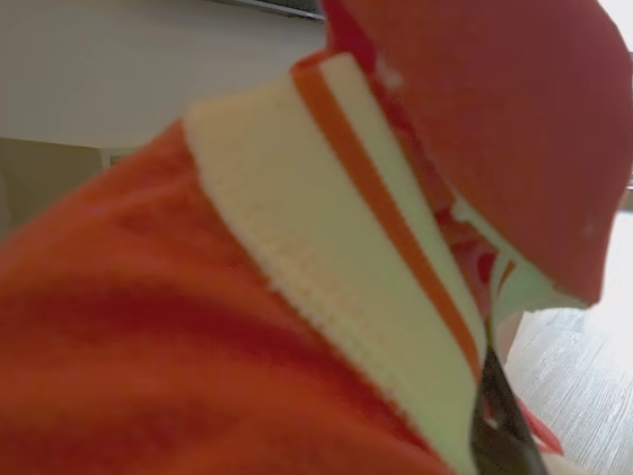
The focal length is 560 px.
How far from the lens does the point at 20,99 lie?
1494 millimetres

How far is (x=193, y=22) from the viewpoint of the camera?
1787 millimetres

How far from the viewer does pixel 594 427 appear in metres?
1.012

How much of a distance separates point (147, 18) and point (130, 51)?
0.349ft

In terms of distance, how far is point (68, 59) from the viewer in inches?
61.07

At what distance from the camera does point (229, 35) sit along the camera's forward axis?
1.883 m

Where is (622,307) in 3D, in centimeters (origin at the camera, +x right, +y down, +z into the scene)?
(94.6, 21.8, 158.9)

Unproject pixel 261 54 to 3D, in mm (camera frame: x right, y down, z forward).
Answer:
(-175, -611, 1991)

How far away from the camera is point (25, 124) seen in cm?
150.8

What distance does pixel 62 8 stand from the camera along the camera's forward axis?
152.4 centimetres

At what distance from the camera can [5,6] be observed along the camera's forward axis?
4.719 ft

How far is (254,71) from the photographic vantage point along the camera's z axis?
6.473 ft

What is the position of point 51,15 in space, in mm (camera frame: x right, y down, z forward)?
(-619, -528, 1508)
